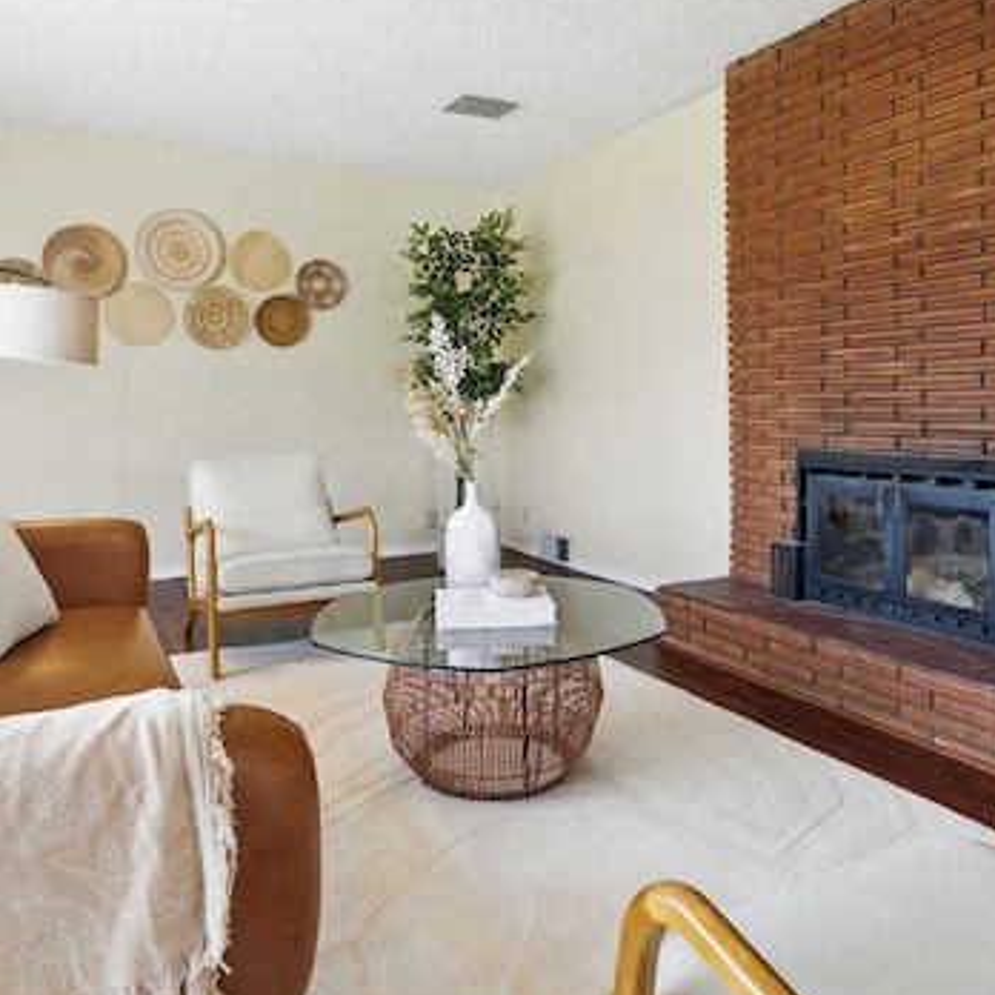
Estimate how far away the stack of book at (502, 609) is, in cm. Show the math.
Opposite edges: (434, 609), (556, 609)
True span: about 33.5 cm
Apparent span = 556 - 434 = 122 px
Focal length: about 860 px
Distance from the camera = focal length * true span / apparent span = 860 * 33.5 / 122 = 236.1 cm
